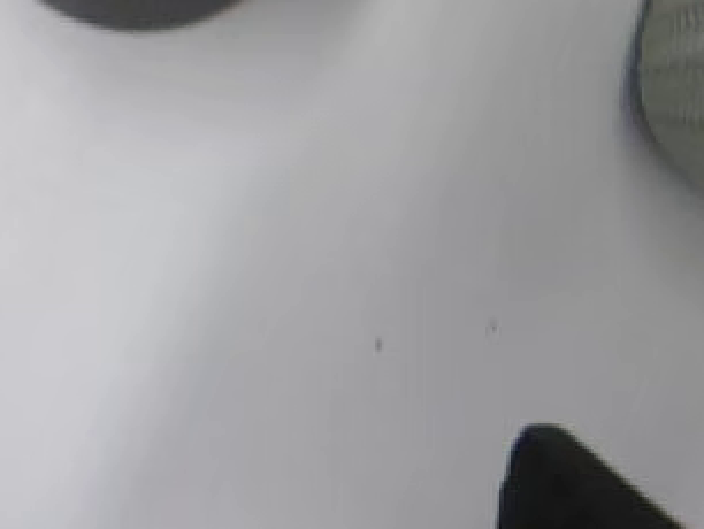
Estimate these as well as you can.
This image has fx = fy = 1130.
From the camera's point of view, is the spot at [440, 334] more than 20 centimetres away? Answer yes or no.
yes
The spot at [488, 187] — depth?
28 centimetres
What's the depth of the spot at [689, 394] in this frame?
30 centimetres
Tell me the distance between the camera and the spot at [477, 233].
28 centimetres
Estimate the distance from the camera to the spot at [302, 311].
28 centimetres
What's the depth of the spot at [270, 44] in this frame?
27 centimetres
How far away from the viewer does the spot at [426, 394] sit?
29 centimetres
